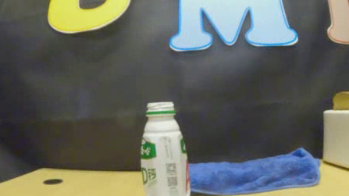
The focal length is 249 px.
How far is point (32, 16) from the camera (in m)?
0.719
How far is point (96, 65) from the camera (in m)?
0.717
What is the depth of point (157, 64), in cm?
71.7
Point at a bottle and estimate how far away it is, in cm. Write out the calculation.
Location: (165, 168)
Edges: (141, 172), (187, 166)
Size in the image = √((187 − 141)² + (172 − 166)²) = 46 px
Real size ≈ 6.4 cm
Distance from the camera = focal length × real size ÷ size in the image = 249 × 6.4 ÷ 46 = 34.6 cm
